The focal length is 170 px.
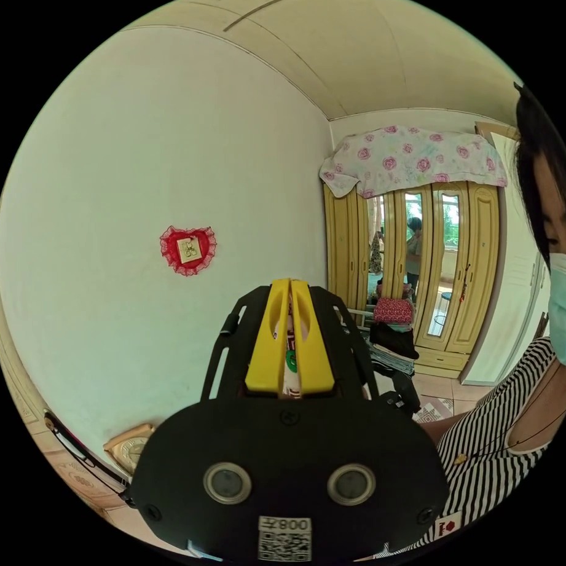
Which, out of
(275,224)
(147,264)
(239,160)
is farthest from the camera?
(275,224)

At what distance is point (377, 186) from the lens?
155.5 centimetres

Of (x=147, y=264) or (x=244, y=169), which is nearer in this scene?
(x=147, y=264)

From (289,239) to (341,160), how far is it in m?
1.269

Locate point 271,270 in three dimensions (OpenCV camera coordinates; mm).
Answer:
(-94, -106, 1462)

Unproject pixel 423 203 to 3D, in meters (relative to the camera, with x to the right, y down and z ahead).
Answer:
(1.483, -0.866, 1.341)

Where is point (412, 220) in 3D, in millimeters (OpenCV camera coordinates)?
(1394, -685, 1477)

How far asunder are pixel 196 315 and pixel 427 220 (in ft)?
7.457

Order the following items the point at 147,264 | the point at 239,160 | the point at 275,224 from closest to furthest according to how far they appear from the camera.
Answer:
the point at 147,264 < the point at 239,160 < the point at 275,224

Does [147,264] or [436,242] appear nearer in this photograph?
[147,264]

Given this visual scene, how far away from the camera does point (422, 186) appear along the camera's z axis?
129.0 centimetres

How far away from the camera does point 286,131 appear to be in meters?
1.288

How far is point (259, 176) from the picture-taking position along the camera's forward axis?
1.181 m

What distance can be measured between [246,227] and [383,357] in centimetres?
160.5

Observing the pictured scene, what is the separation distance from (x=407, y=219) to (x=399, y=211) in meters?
0.121

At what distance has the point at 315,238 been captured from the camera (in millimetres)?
1953

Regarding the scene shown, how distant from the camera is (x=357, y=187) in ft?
5.514

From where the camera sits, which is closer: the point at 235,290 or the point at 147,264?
the point at 147,264

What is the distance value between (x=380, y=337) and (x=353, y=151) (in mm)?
2123

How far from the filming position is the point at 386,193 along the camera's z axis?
152.9 centimetres

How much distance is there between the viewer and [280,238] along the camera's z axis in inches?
58.45

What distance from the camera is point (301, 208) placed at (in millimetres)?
1657

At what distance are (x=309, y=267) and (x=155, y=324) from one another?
1.572 m
